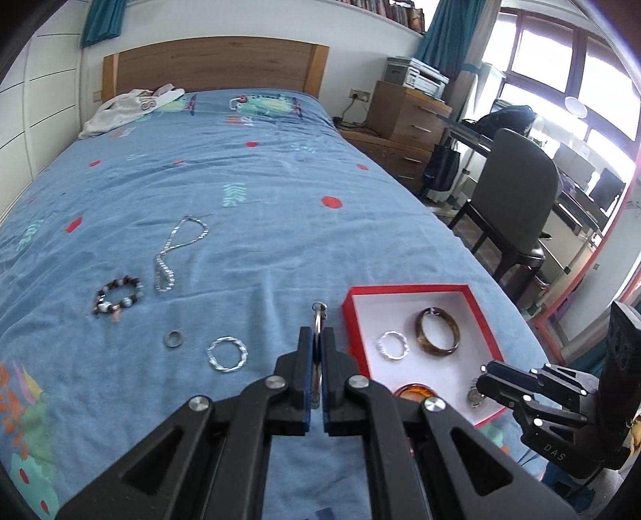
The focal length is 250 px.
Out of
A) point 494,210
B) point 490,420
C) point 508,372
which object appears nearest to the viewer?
point 508,372

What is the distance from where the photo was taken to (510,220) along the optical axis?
0.78 meters

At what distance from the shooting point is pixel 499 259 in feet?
4.80

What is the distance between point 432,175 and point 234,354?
67.66 inches

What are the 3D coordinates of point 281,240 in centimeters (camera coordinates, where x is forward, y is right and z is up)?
(37.6, -5.4, 4.4)

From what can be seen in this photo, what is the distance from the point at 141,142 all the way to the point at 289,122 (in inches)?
26.54

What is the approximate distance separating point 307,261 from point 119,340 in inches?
10.90

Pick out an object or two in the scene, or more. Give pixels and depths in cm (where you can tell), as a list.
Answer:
- chair [517,204]: 72.9 cm
- small ring [174,339]
- beaded bracelet [119,295]
- silver chain [166,248]
- twisted silver bangle [227,354]
- red tray [424,289]: 31.8 cm

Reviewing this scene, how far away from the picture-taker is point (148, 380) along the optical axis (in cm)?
19.0

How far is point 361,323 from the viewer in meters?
0.30

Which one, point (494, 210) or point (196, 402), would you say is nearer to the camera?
point (196, 402)

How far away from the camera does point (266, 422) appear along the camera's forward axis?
0.06 meters

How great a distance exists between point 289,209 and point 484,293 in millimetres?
406

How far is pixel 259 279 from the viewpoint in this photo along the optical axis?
305 millimetres

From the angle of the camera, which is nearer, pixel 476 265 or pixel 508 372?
pixel 508 372

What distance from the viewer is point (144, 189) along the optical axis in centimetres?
40.4

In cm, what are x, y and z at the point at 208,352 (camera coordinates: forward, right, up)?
(22.8, -11.2, -8.7)

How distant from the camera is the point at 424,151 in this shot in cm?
158.8
